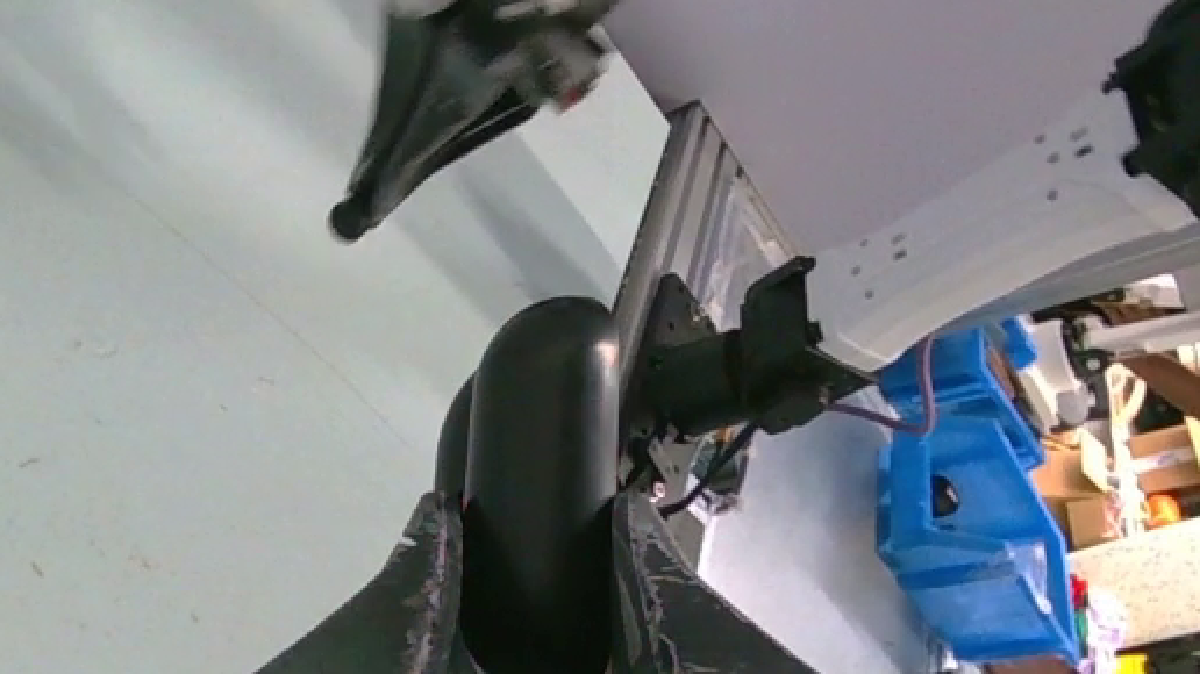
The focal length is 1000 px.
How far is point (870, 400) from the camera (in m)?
0.986
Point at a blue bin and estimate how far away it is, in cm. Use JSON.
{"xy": [975, 561], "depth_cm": 88.8}
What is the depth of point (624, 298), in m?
0.703
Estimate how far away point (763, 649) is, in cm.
8.9
